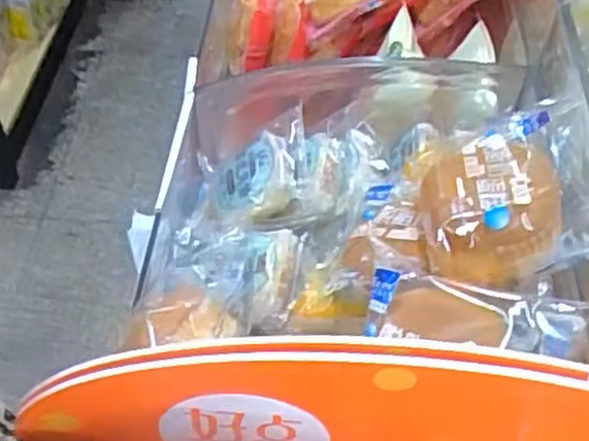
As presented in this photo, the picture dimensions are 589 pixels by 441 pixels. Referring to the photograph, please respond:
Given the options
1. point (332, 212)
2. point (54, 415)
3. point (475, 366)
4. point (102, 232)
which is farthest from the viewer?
point (102, 232)

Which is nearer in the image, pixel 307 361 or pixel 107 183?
pixel 307 361

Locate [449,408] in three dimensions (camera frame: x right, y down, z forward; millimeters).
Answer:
(54, 66, 265)

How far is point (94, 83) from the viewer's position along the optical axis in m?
2.007

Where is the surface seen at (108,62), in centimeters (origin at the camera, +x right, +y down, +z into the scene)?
(-50.2, -42.9, 205.7)

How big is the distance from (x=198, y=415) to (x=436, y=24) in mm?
452

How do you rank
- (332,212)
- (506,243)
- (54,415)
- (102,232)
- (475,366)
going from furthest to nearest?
(102,232) > (332,212) > (506,243) > (54,415) > (475,366)

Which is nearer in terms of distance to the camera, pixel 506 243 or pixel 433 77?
pixel 506 243

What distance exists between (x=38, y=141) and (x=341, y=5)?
4.329 feet

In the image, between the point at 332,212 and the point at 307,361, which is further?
the point at 332,212

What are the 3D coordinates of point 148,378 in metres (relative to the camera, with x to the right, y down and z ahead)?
(-0.051, 0.055, 0.265)

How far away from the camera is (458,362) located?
247mm

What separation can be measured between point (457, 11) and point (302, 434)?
44.6 centimetres

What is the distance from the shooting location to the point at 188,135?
57.7 cm

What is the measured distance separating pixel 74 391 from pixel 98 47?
192.0 cm

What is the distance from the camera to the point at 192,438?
0.296m

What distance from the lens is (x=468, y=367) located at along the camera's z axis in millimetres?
247

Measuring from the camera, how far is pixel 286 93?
1.845 feet

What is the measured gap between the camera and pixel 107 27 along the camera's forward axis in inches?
84.07

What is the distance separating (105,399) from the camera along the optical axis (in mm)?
276

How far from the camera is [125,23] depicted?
87.46 inches

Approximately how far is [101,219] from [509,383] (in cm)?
151.2
